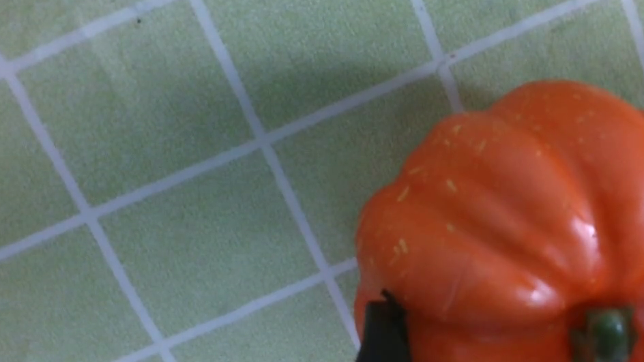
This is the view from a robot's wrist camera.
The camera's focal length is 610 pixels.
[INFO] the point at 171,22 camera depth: 147 mm
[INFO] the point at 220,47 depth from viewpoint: 149 mm
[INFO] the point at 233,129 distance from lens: 152 mm
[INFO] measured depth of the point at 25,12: 145 mm
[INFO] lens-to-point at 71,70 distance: 148 mm
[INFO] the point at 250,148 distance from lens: 153 mm
